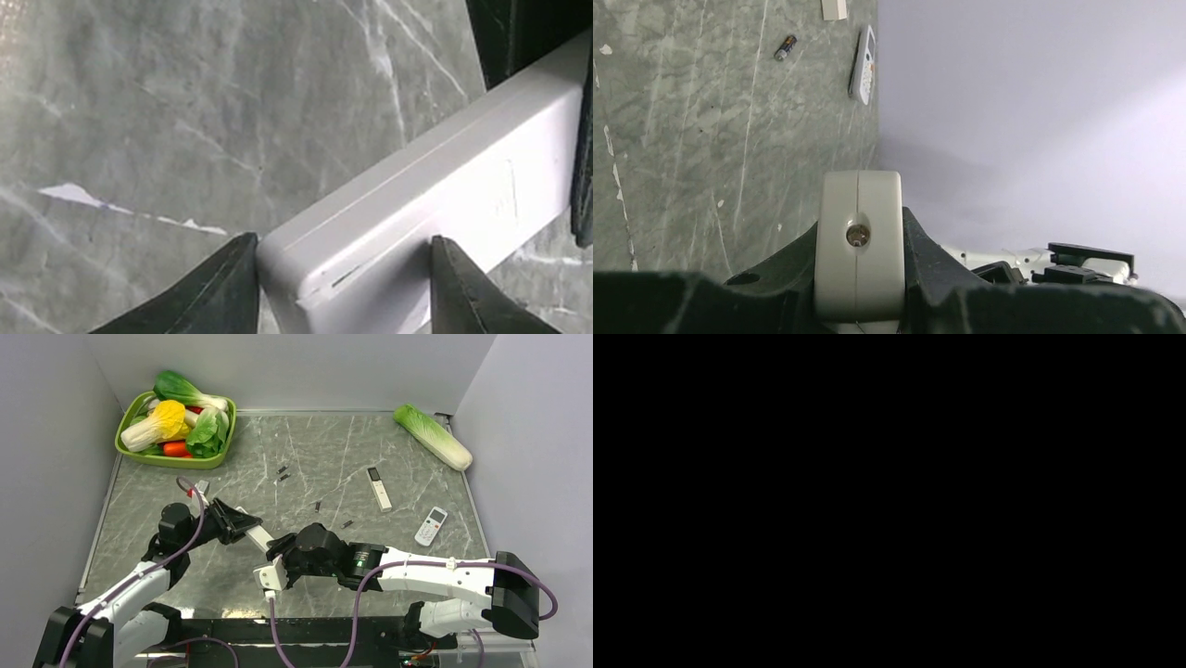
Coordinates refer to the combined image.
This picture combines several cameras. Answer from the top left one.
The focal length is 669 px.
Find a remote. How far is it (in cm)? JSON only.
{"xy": [446, 196], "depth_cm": 14.7}
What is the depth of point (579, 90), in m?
0.165
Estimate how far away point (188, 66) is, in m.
0.294
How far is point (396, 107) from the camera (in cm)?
38.7
